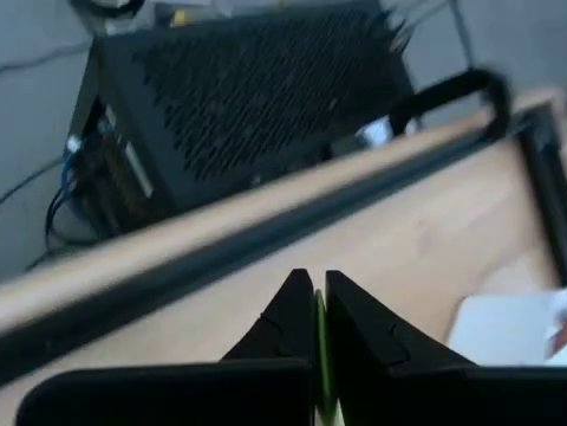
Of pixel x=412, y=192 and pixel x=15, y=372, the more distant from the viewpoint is pixel x=412, y=192.
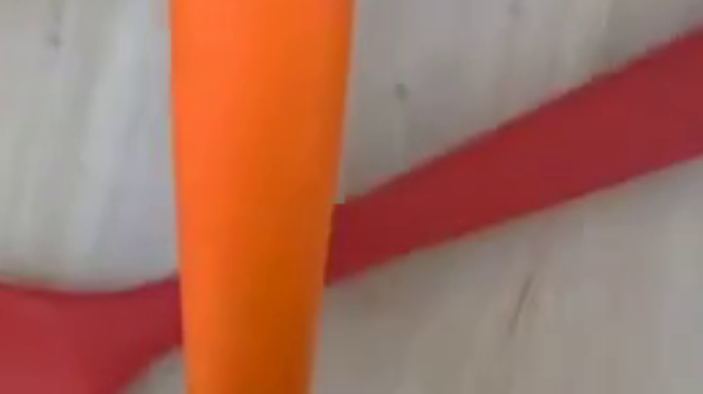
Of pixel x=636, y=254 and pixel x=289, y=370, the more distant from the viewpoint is pixel x=636, y=254.
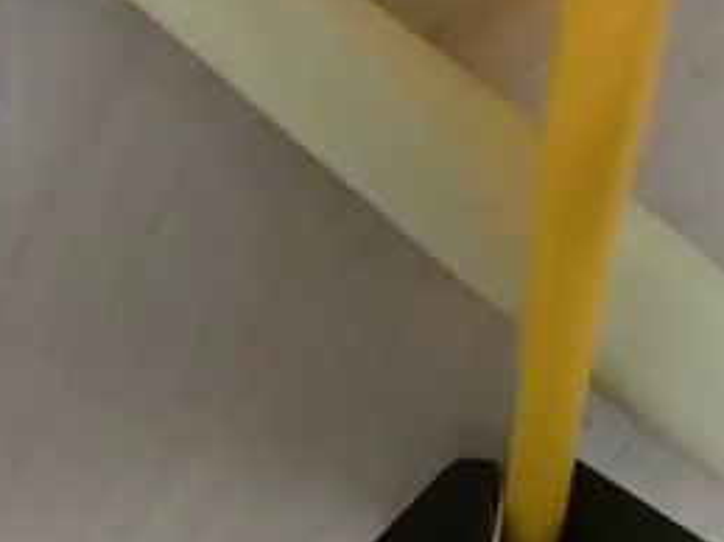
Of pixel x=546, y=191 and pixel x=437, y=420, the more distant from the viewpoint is pixel x=437, y=420.
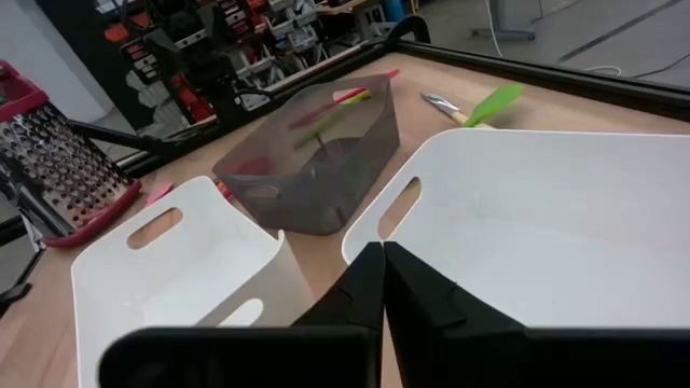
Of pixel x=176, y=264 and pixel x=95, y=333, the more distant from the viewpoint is pixel x=176, y=264.
